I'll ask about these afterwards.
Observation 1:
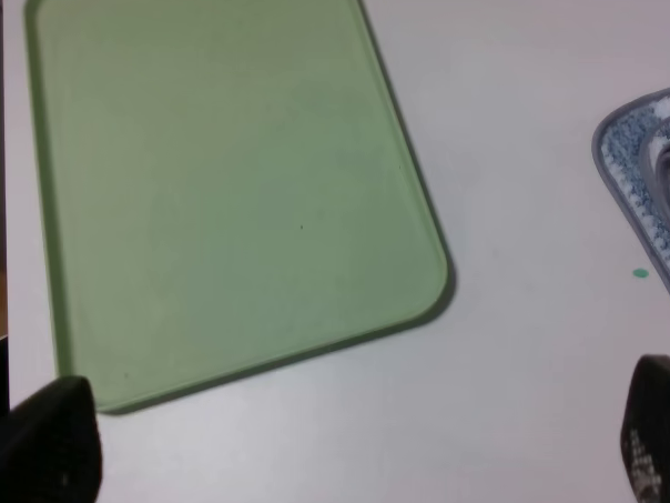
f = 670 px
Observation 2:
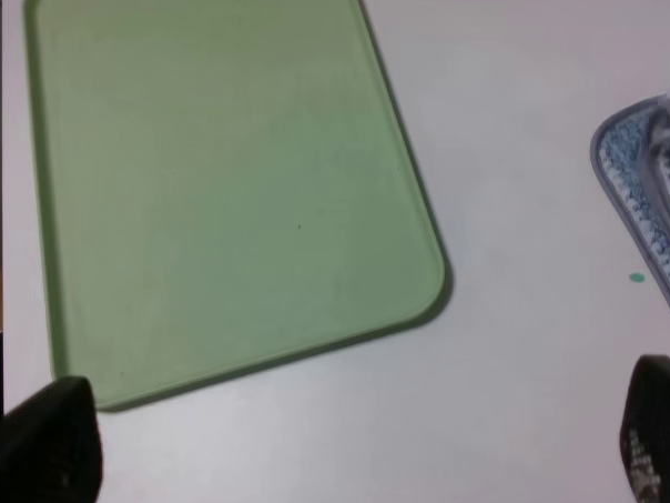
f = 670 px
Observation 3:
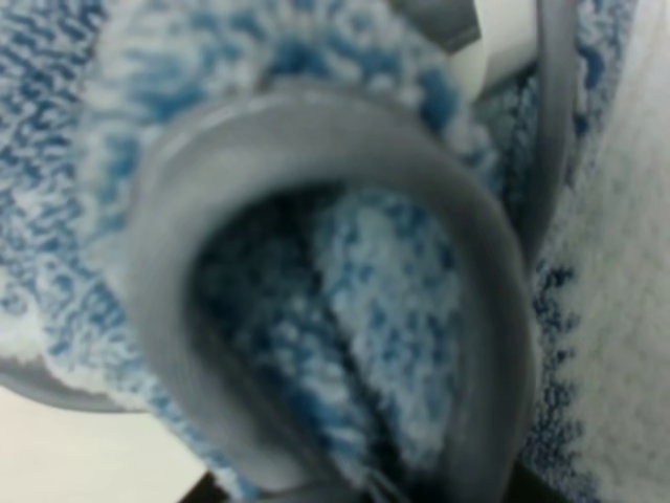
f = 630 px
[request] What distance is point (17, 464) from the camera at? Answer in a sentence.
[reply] Looking through the camera, point (17, 464) is about 7.2 inches away.
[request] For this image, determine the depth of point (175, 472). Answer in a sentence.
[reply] From the look of it, point (175, 472) is 7.5 inches from the camera.
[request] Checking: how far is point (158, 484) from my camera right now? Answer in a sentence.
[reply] The camera depth at point (158, 484) is 7.5 inches.
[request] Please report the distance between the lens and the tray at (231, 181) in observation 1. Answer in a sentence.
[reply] The tray at (231, 181) in observation 1 has a depth from the camera of 19.2 inches.
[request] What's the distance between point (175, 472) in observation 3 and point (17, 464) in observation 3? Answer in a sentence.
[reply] In the real scene, point (175, 472) in observation 3 and point (17, 464) in observation 3 are separated by 1.7 inches, point to point.
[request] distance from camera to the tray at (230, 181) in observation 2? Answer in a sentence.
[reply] Seen from the camera, the tray at (230, 181) in observation 2 lies at a depth of 19.1 inches.
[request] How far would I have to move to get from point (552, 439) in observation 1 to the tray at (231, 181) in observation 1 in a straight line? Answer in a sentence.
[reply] Measured in 3D, the distance from point (552, 439) in observation 1 to the tray at (231, 181) in observation 1 is 10.7 inches.
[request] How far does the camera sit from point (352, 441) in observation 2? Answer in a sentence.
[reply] Along the camera's viewing axis, point (352, 441) in observation 2 is 16.2 inches out.
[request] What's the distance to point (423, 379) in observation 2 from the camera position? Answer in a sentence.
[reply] Along the camera's viewing axis, point (423, 379) in observation 2 is 16.4 inches out.
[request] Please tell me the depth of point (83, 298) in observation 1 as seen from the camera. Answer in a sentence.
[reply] Point (83, 298) in observation 1 appears at a camera distance of 18.8 inches.
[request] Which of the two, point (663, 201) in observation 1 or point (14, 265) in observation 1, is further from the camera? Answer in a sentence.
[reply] Looking at point (663, 201) in observation 1 and point (14, 265) in observation 1, the one further back is point (14, 265) in observation 1.
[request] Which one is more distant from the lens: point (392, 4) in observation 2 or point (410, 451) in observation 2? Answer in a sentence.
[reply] Of point (392, 4) in observation 2 and point (410, 451) in observation 2, the one with the larger depth is point (392, 4) in observation 2.
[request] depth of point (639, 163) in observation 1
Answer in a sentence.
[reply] Point (639, 163) in observation 1 lies at roughly 16.8 inches from the camera.
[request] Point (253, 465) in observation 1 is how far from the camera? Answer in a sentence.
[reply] From the lens, point (253, 465) in observation 1 is about 16.4 inches away.
